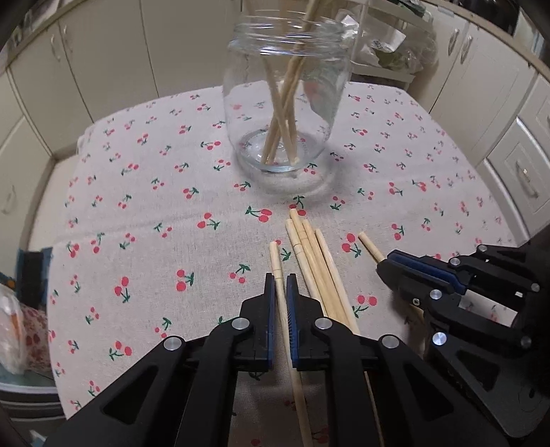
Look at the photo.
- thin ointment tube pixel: can't see any thin ointment tube
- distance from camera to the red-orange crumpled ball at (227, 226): red-orange crumpled ball not found
- the table at (136, 214) z-depth: 14.5 cm
